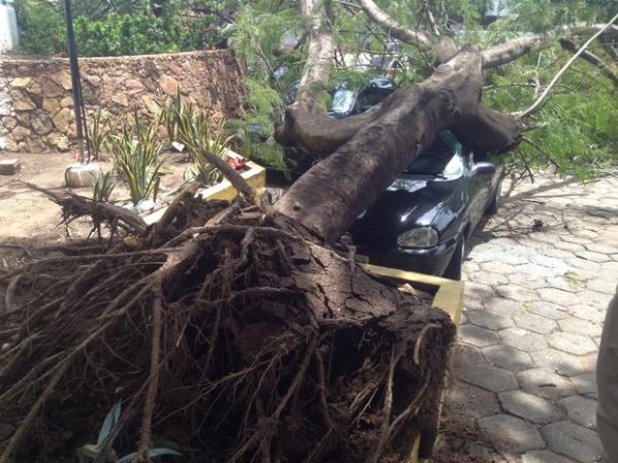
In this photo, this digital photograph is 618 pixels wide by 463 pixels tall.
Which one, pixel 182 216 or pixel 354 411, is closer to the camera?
pixel 354 411

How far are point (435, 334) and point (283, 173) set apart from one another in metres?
5.50

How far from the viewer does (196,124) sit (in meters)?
7.17

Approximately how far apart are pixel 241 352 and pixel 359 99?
5.47m

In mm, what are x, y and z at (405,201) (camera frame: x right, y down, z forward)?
(829, -256, 4747)

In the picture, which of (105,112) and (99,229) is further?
(105,112)

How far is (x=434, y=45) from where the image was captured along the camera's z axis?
580 cm

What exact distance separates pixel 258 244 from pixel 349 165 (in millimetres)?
1145

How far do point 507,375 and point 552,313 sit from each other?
117 cm

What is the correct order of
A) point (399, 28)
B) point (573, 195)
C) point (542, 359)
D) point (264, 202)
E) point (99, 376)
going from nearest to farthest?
1. point (99, 376)
2. point (264, 202)
3. point (542, 359)
4. point (399, 28)
5. point (573, 195)

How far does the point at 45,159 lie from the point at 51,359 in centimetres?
637

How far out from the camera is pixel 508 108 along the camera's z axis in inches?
257

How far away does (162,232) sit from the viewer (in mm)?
2962

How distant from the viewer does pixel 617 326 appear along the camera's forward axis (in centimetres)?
161

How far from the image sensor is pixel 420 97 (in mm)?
4481

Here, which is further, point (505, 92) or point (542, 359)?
point (505, 92)

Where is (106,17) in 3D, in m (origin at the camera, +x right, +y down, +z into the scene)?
(-3.91, -4.15, 10.72)

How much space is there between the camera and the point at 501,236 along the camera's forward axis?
666 centimetres

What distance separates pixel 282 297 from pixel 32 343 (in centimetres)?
111

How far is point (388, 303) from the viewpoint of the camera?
8.82ft

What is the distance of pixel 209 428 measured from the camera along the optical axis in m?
2.47

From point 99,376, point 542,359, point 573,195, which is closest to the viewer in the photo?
point 99,376

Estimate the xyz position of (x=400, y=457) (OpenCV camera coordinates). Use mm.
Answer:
(405, 997, 2448)
